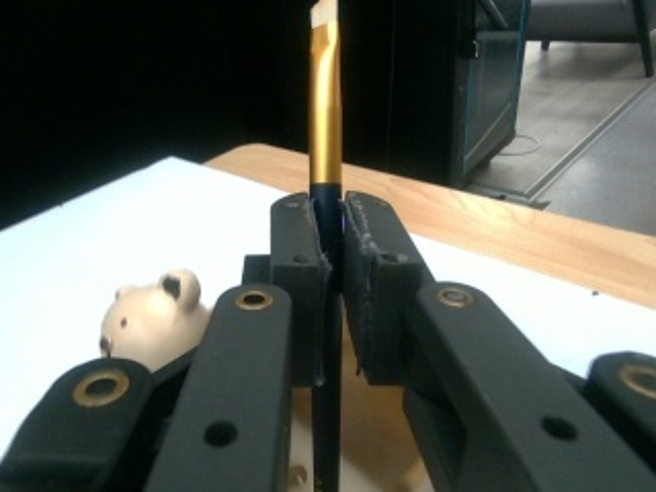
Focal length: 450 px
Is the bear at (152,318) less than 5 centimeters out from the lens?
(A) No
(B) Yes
(A)
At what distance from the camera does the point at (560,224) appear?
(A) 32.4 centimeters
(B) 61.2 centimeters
(A)
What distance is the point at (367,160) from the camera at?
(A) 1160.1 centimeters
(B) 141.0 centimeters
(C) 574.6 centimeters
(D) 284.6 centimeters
(B)
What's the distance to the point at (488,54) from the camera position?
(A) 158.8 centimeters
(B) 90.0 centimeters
(A)
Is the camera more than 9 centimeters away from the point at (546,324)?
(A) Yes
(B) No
(A)
